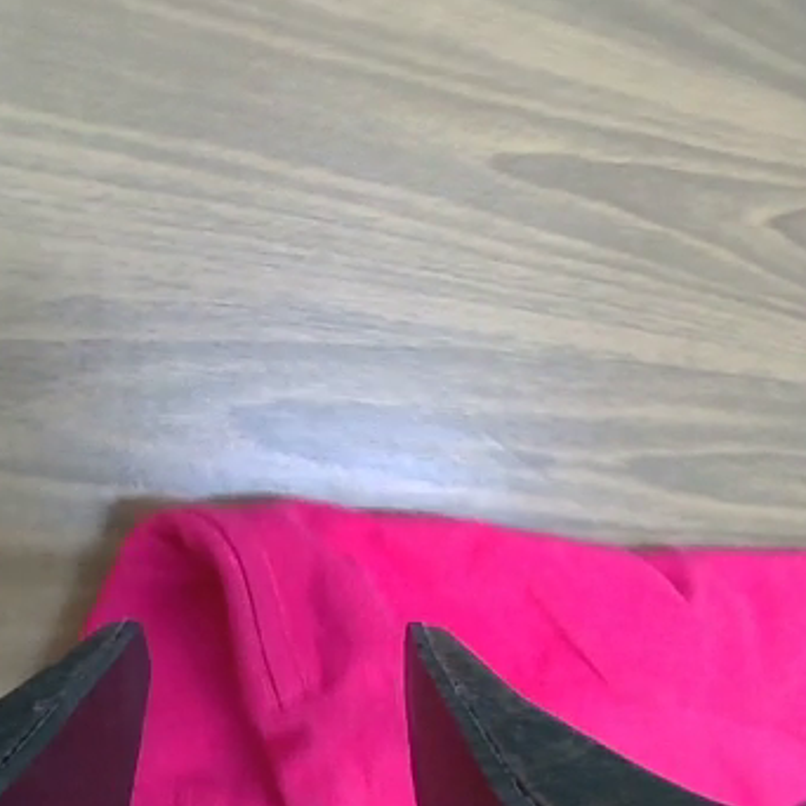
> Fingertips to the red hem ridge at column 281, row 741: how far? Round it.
6 centimeters
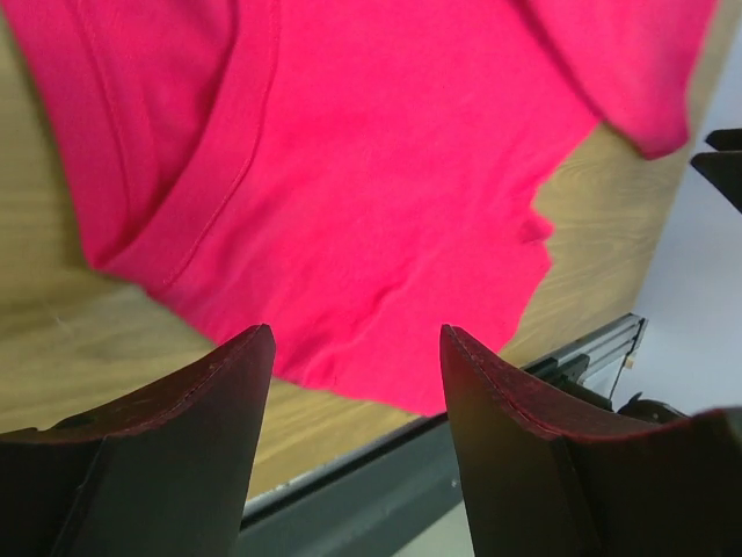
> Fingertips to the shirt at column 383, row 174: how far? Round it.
10 centimeters
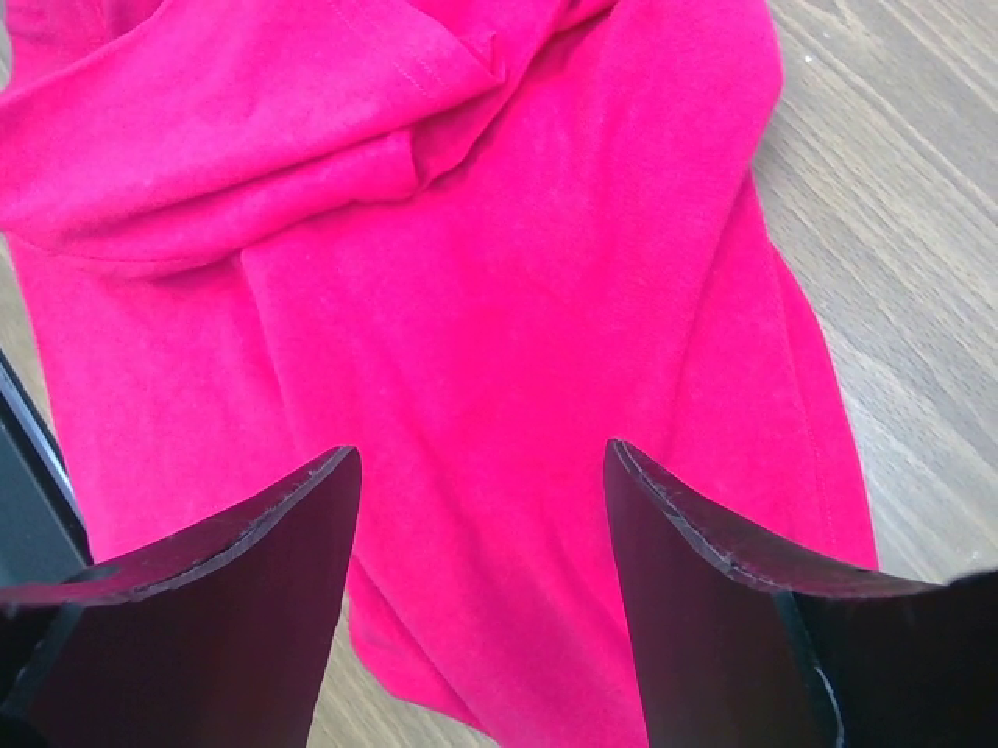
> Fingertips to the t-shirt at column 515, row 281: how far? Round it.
12 centimeters
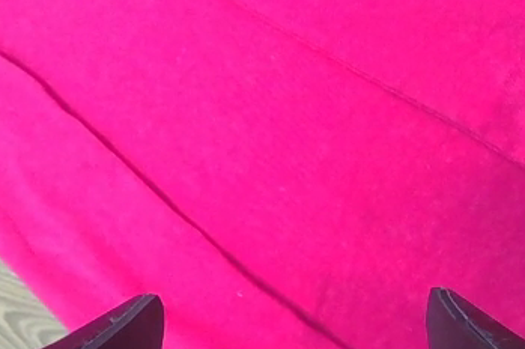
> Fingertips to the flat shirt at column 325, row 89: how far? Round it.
14 centimeters
